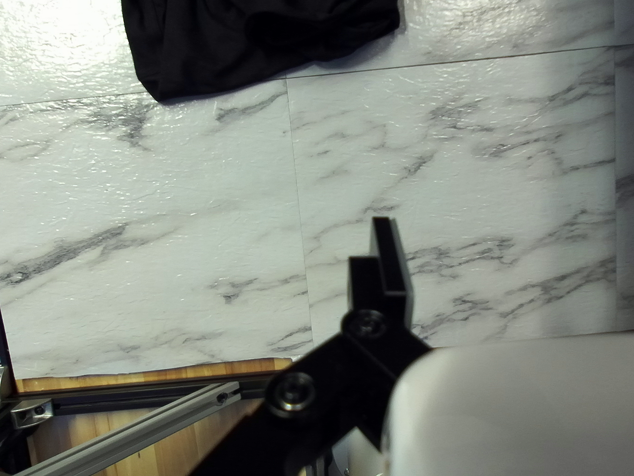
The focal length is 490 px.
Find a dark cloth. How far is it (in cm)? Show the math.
Position in the image: (223, 29)
Edges: (128, 37), (377, 37)
Apparent size = 377 − 128 = 249 px
True size ≈ 22.6 cm
Distance = focal length × true size / apparent size = 490 × 22.6 / 249 = 44.5 cm
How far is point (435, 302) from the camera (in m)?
0.49
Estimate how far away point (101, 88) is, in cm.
45.4
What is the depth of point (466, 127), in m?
0.46
